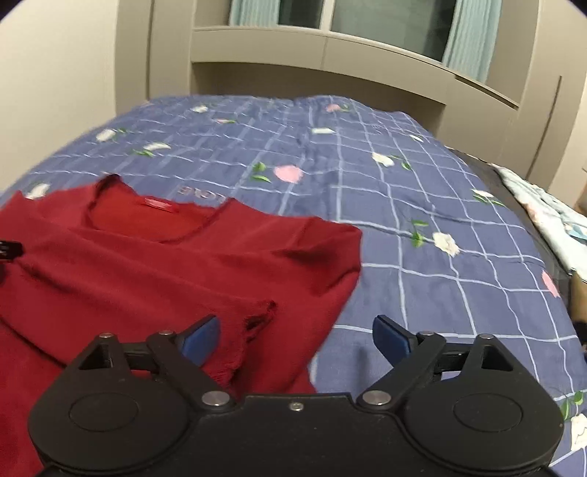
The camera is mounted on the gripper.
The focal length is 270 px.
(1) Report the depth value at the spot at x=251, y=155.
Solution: Looking through the camera, the spot at x=251, y=155 is about 43.4 cm away.
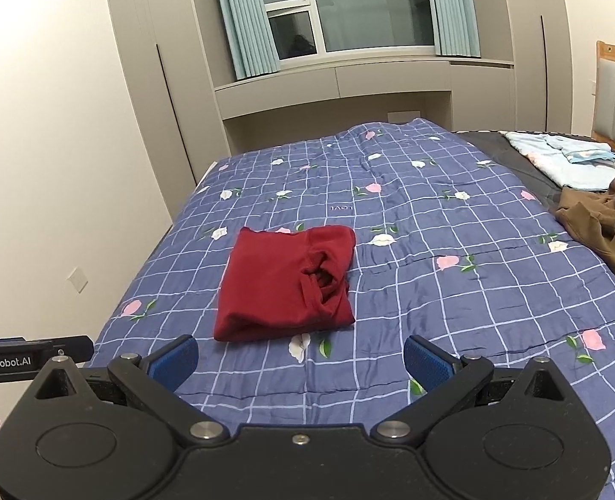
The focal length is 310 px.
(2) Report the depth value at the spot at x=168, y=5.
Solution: Looking through the camera, the spot at x=168, y=5 is about 131.9 cm away.
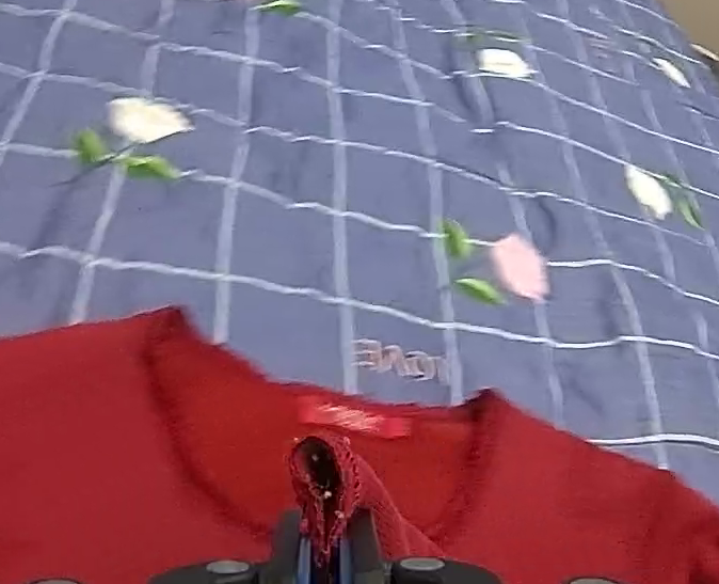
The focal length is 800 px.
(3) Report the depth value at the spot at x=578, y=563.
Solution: Looking through the camera, the spot at x=578, y=563 is about 36.7 cm away.
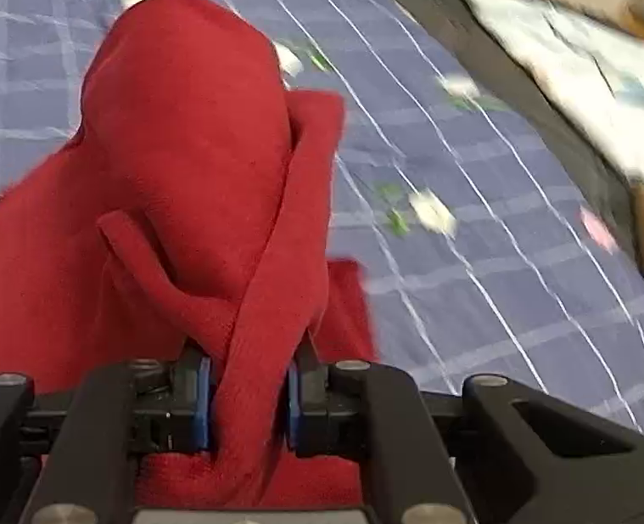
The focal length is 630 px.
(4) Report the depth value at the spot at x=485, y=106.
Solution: Looking through the camera, the spot at x=485, y=106 is about 65.3 cm away.
